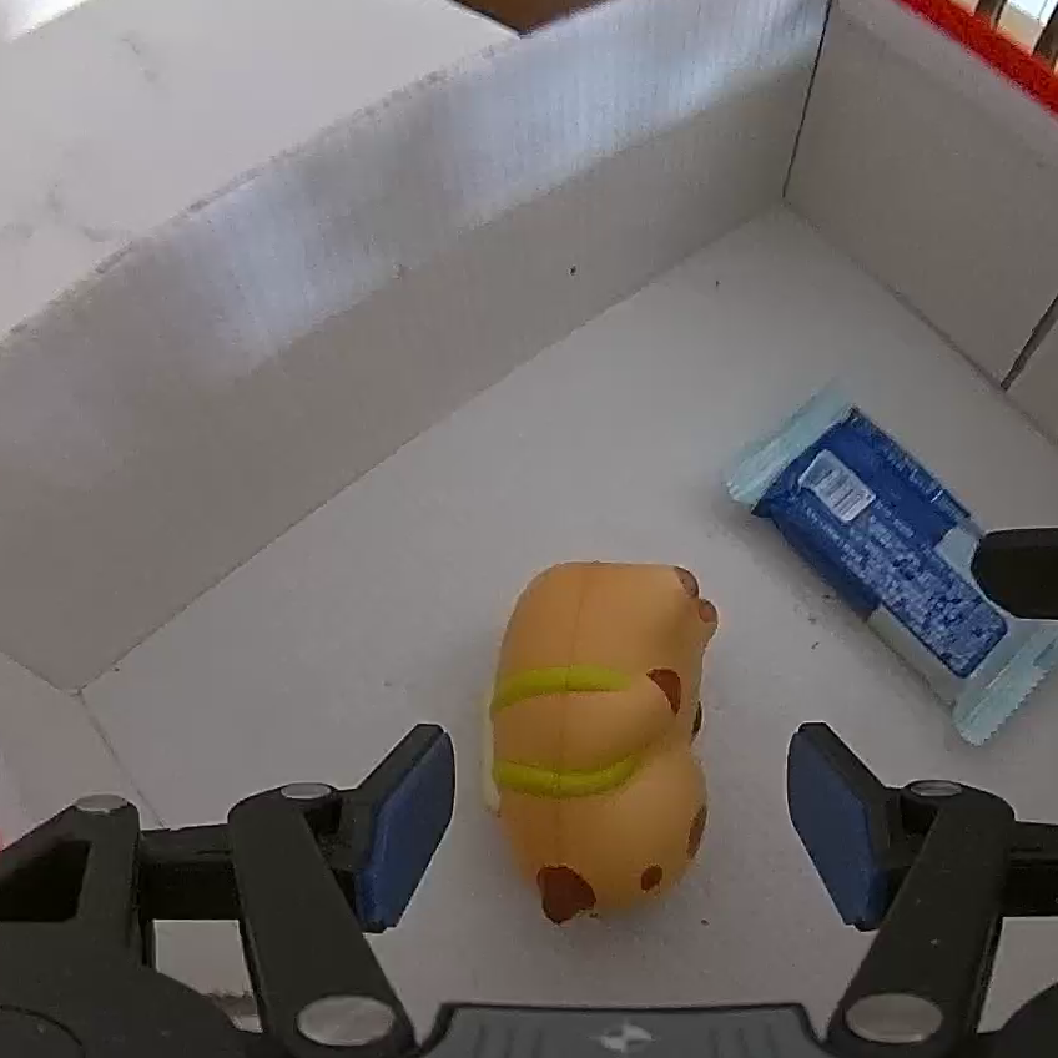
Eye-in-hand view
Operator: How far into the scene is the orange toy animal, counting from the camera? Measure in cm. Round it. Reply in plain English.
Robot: Relative to the camera, the orange toy animal sits at a depth of 18 cm.
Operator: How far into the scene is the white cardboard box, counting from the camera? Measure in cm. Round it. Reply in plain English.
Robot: Relative to the camera, the white cardboard box sits at a depth of 20 cm.
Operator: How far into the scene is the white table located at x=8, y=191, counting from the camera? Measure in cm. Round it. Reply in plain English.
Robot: Relative to the camera, the white table sits at a depth of 30 cm.
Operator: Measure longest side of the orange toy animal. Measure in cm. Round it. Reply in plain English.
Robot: The true length of the orange toy animal, not its pixel size, is 7 cm.
